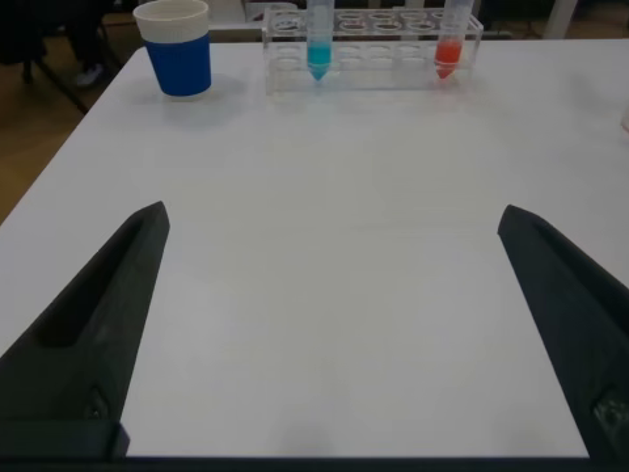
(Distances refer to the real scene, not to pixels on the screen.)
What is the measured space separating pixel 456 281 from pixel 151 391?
0.662 ft

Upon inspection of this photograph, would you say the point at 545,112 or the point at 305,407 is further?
the point at 545,112

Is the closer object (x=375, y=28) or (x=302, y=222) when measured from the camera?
(x=302, y=222)

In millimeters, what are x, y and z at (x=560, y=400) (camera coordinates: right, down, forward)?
(130, 87, 227)

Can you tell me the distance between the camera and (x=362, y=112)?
0.458 meters

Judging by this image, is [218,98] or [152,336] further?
[218,98]

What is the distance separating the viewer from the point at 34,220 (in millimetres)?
327

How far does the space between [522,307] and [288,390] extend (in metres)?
0.156

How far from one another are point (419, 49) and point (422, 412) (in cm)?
41.9

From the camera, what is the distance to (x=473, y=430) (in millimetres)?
215

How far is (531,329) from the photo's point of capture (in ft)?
0.849

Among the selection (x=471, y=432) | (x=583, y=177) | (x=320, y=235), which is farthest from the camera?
(x=583, y=177)

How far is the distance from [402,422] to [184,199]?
0.776 feet

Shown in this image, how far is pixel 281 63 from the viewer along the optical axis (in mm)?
505

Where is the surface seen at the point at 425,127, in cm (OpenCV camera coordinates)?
(11.3, -11.1, 43.6)

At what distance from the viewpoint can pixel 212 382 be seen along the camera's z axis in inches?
9.17

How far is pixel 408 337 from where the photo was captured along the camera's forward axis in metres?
0.256

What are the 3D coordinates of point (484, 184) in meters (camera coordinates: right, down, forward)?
(0.146, -0.045, 0.369)

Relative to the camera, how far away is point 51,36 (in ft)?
8.719

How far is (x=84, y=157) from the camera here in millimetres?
391

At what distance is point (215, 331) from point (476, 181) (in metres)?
0.254

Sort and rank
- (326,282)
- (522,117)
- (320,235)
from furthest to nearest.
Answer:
(522,117), (320,235), (326,282)

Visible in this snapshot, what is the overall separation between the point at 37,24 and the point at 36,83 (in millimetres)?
837
